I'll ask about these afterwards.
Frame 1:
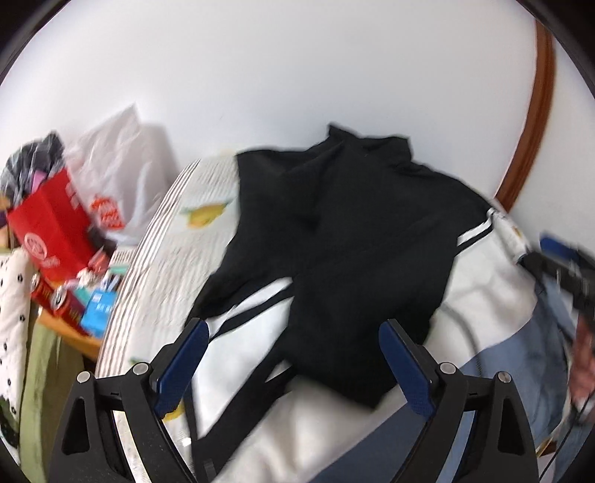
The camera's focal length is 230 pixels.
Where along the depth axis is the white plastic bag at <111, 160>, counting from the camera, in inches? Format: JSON {"value_in": 11.8}
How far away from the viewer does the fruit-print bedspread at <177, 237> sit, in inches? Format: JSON {"value_in": 11.0}
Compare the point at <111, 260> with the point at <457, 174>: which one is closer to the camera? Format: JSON {"value": "point at <111, 260>"}
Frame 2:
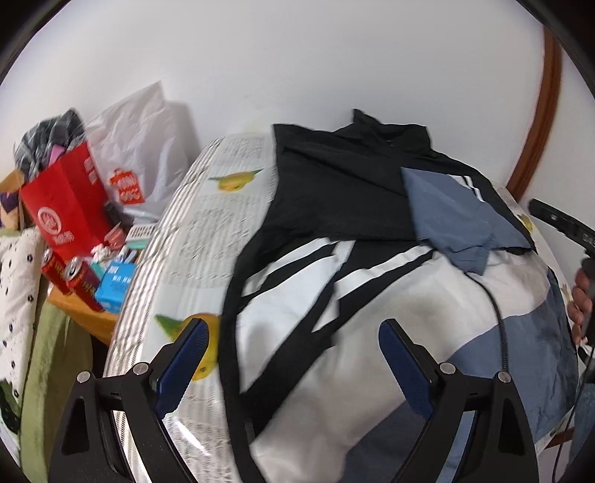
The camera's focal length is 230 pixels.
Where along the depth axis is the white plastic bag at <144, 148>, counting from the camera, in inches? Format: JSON {"value_in": 13.4}
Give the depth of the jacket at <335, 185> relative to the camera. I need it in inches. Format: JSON {"value_in": 11.8}
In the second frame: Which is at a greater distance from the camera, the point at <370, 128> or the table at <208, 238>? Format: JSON {"value": "point at <370, 128>"}
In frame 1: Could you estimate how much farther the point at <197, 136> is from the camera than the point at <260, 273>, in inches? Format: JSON {"value_in": 7.1}
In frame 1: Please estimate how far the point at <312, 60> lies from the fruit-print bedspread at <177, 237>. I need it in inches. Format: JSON {"value_in": 15.4}
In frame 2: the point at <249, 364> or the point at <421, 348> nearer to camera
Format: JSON {"value": "point at <421, 348>"}
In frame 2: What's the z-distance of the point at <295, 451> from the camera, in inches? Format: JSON {"value_in": 4.5}
